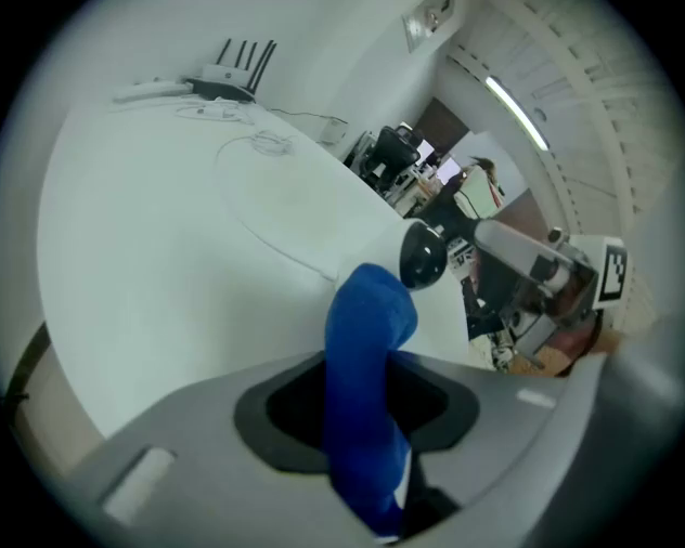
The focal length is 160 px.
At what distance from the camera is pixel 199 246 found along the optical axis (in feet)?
0.394

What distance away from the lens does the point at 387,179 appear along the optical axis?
169.7 cm

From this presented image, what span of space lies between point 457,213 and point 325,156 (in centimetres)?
126.6

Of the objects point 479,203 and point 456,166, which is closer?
point 479,203

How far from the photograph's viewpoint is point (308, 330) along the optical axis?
14.2cm

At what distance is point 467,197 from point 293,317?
1.412m

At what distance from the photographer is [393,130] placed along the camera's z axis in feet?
4.219

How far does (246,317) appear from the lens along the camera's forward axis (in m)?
0.118

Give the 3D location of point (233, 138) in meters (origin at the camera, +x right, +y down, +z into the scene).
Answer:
(-0.203, -0.249, 0.219)

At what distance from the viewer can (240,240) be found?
0.480 feet

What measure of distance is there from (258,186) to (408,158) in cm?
180.6

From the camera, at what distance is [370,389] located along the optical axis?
0.244 ft

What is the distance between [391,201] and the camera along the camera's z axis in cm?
216.2

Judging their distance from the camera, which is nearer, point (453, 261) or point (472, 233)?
point (472, 233)

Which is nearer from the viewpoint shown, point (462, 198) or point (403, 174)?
point (462, 198)

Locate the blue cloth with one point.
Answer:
[366, 343]

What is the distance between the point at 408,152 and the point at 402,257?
6.000 feet

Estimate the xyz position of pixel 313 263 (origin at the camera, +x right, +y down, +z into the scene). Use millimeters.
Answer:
(-33, -12, 185)
